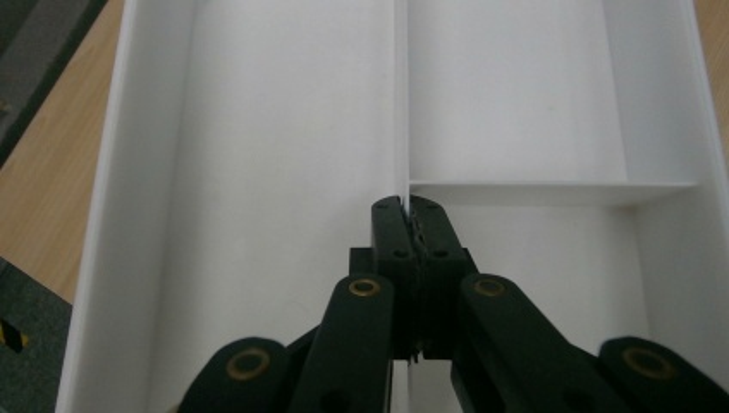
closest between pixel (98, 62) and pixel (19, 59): Pixel (98, 62).
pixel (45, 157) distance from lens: 36 cm.
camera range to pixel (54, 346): 101 cm.
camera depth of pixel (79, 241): 33 cm.
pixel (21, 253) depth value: 34 cm.
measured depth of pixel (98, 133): 35 cm.
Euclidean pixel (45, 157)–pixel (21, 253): 9 cm.
